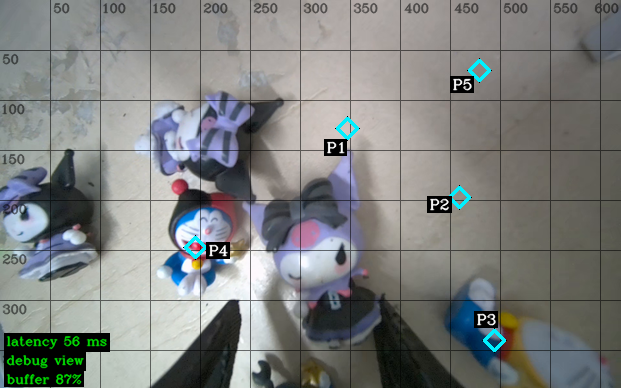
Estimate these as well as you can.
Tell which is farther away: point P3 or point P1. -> point P1
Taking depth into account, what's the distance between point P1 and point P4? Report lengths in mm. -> 90 mm
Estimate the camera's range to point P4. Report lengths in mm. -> 99 mm
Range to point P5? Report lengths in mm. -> 99 mm
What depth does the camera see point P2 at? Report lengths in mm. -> 96 mm
